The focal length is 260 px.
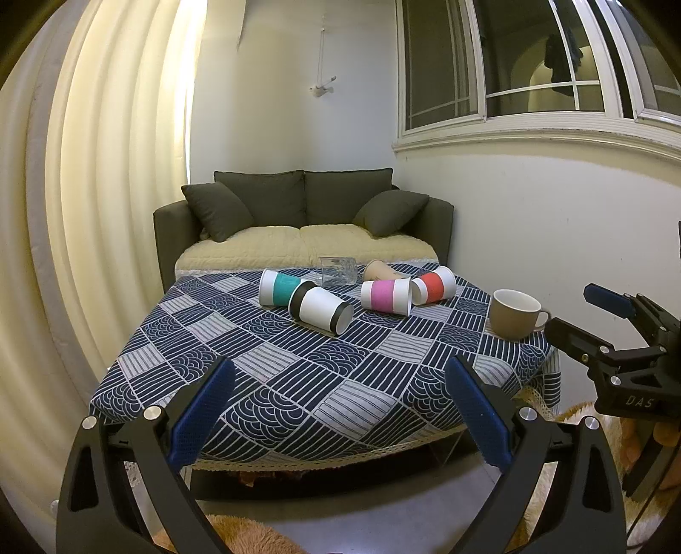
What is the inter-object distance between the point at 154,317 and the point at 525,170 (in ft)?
3.733

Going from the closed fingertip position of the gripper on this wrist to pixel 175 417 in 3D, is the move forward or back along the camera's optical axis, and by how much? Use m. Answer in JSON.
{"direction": "back", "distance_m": 0.064}

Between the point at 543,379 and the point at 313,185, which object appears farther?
the point at 313,185

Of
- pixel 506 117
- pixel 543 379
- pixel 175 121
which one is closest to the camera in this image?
pixel 543 379

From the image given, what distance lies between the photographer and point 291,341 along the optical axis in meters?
0.408

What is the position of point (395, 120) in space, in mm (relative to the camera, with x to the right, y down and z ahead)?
(363, -1119, 1515)

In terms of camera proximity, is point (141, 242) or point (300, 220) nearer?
point (141, 242)

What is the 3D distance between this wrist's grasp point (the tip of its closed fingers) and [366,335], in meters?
0.307

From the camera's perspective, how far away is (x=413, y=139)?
134.4 centimetres

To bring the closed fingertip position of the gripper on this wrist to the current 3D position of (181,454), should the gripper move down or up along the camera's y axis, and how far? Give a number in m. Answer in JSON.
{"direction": "down", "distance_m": 0.019}

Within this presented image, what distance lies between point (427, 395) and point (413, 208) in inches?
40.59

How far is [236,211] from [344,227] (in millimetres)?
572

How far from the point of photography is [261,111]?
1329 millimetres

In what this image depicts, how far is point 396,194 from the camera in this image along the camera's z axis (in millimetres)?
1248

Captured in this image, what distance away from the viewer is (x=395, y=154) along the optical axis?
160.4cm

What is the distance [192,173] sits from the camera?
4.524 ft

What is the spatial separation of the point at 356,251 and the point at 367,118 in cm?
104.8

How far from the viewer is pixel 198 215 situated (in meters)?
1.037

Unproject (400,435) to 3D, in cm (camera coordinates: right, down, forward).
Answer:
(8.2, 21.0, 32.0)

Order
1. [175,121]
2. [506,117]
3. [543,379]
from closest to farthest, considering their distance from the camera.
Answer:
[543,379] < [506,117] < [175,121]

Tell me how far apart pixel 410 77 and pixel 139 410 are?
192.1 cm

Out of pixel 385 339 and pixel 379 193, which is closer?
pixel 385 339

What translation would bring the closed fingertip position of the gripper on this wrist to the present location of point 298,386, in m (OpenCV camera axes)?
(-0.055, 0.092, 0.179)

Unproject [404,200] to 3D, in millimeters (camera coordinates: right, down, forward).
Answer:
(299, -408, 1192)

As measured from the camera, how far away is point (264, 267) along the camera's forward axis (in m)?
1.002

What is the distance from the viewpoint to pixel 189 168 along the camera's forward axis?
136.3 cm

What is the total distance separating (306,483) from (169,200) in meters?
1.577
